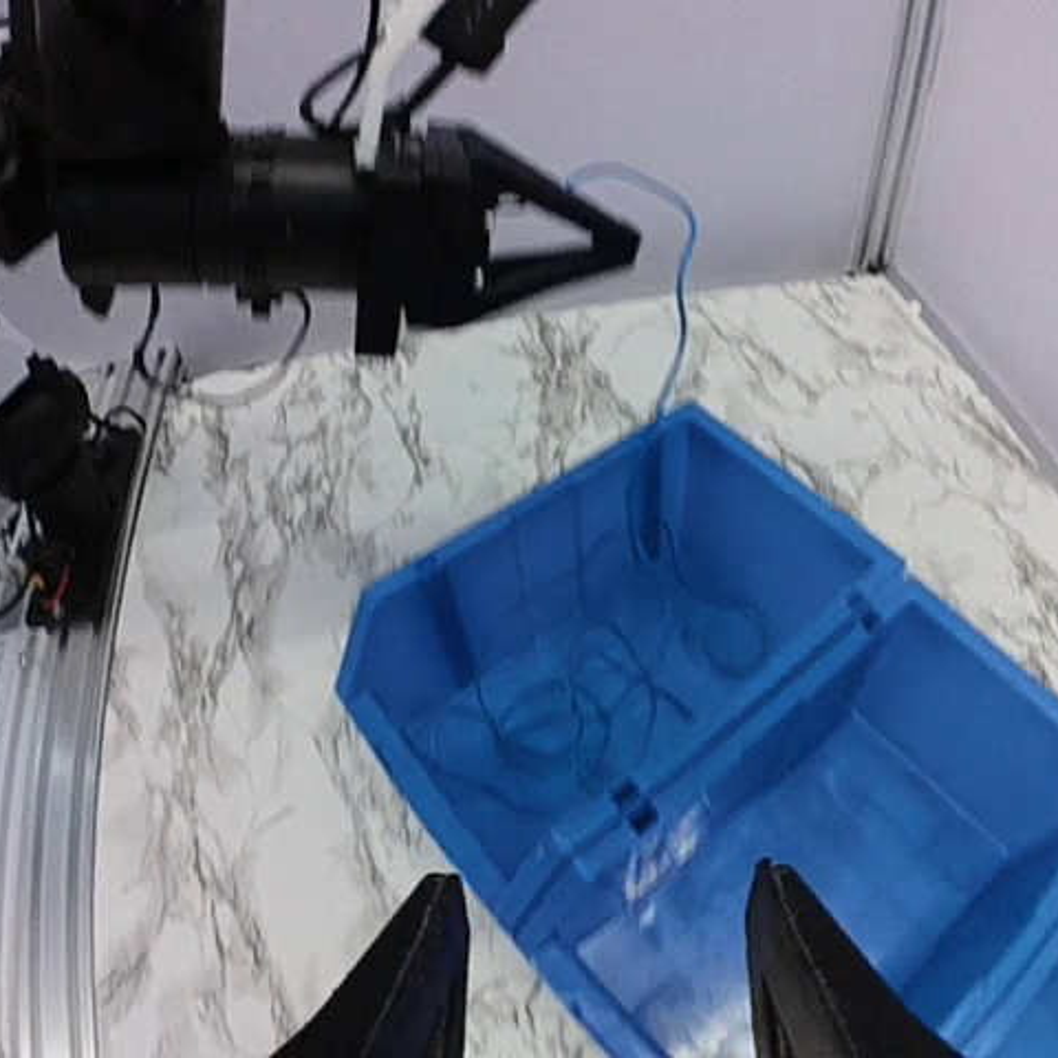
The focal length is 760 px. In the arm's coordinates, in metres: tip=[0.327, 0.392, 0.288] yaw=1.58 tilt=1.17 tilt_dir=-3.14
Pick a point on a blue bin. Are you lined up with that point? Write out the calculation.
Blue bin: pixel (556, 660)
Where the gripper would land if lowered straight down: (598, 1018)
Error right in the picture ≈ -0.022 m
Error up in the picture ≈ 0.201 m
Picture right, in the arm's axes = (cos(yaw), sin(yaw)) = (cos(1.58), sin(1.58)) = (-0.009, 1.000)
Picture up, in the arm's axes = (-sin(yaw), cos(yaw)) = (-1.000, -0.009)
Move = error right * picture right + error up * picture up = -0.022 * (-0.009, 1.000) + 0.201 * (-1.000, -0.009) = (-0.201, -0.024) m
Goal = tip + move = (0.327, 0.392) + (-0.201, -0.024) = (0.126, 0.368) m
Distance to move = sqrt((-0.201)^2 + (-0.024)^2) = 0.202 m
Lined up (within 0.02 m)? 0.202 >= 0.02, so no
